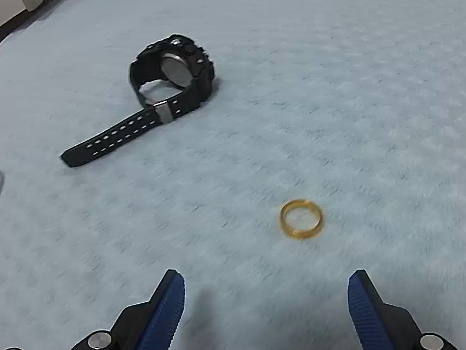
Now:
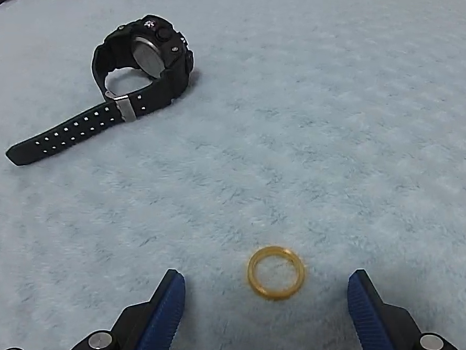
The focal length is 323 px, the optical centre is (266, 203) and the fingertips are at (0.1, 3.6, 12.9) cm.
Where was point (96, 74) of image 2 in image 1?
[134, 86]
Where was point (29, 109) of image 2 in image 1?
[70, 121]
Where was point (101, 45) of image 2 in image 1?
[135, 62]
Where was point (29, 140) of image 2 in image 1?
[81, 144]
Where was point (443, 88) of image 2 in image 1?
[426, 71]
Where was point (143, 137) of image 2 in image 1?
[182, 133]
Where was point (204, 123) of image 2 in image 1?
[230, 117]
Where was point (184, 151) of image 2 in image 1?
[218, 140]
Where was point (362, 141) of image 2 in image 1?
[358, 119]
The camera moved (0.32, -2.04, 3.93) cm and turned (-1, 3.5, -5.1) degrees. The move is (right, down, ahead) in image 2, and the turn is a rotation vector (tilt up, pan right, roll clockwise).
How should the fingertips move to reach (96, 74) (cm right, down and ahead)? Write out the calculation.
In image 1: (134, 86)
Lens distortion: too large to triangulate
Estimated depth ~ 17.5 cm
Right of the camera ~ -10.9 cm
Down from the camera ~ -8.3 cm
From the fingertips = (right, down, depth) - fingertips = (-10.9, -8.3, 17.5) - (0.1, 3.6, 12.9) = (-11.0, -11.9, 4.6) cm
Would the fingertips close on that exact spot? no
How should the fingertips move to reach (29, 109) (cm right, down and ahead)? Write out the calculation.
In image 1: (70, 121)
Lens distortion: too large to triangulate
Estimated depth ~ 20.6 cm
Right of the camera ~ -19.6 cm
Down from the camera ~ -7.8 cm
From the fingertips = (right, down, depth) - fingertips = (-19.6, -7.8, 20.6) - (0.1, 3.6, 12.9) = (-19.7, -11.4, 7.7) cm
Would the fingertips close on that exact spot? no
